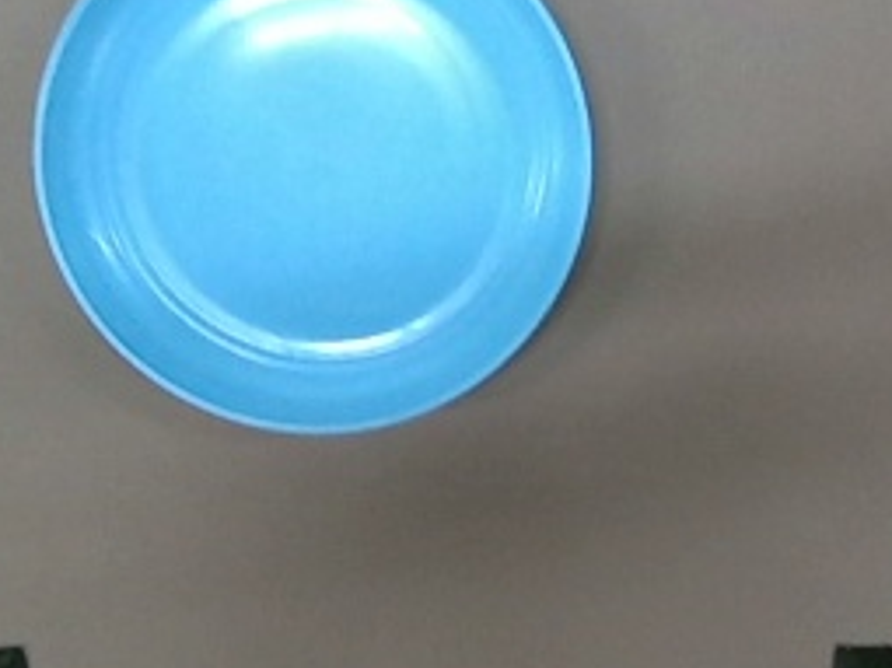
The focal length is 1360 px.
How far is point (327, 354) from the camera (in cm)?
50.6
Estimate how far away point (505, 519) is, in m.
0.52
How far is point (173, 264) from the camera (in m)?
0.50
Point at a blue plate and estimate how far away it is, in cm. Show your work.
Position in the image: (313, 113)
Endpoints: (36, 157), (589, 157)
Size in pixels = 589 - 36 = 553 px
True size: about 19.8 cm
Distance = focal length * true size / size in pixels = 1360 * 19.8 / 553 = 48.7 cm
